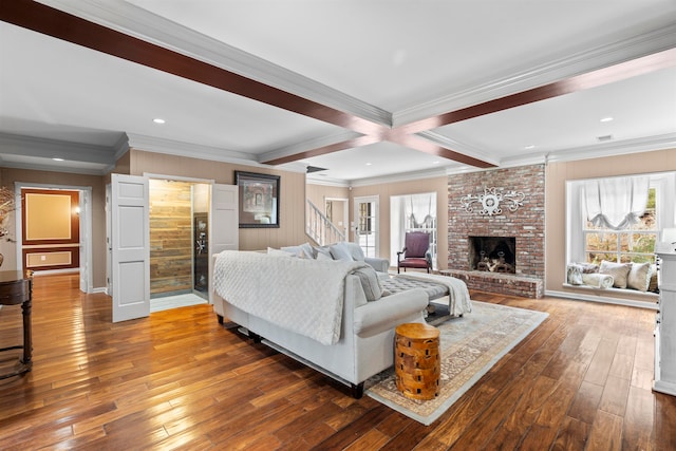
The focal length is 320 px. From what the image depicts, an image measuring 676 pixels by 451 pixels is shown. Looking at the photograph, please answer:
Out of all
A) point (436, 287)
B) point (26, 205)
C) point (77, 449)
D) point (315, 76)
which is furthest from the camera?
point (26, 205)

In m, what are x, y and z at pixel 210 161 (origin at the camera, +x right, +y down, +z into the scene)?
(-2.10, -1.06, 5.27)

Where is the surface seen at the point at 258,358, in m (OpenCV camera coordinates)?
(-0.77, 1.29, 3.11)

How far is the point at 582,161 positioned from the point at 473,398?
4970mm

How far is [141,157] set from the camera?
4.55m

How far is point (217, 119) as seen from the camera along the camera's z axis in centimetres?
389

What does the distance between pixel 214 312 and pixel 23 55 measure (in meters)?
3.42

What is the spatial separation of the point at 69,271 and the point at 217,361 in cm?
802

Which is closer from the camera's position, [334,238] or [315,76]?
[315,76]

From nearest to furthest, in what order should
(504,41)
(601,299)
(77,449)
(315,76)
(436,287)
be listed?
(77,449) → (504,41) → (315,76) → (436,287) → (601,299)

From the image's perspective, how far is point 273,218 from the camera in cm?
604

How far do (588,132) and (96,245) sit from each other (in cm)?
844

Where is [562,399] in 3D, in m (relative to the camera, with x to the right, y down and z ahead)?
(1.65, 1.28, 2.36)

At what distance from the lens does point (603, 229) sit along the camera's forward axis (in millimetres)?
5398

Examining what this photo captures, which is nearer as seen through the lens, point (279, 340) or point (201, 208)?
point (279, 340)

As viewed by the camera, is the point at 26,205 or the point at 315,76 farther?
the point at 26,205

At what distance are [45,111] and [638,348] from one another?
685cm

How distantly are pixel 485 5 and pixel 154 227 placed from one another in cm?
593

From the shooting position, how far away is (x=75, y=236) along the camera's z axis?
8602mm

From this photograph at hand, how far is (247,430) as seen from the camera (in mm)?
2027

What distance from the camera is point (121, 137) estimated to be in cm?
463

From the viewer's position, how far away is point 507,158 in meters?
6.08

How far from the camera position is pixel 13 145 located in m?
4.51
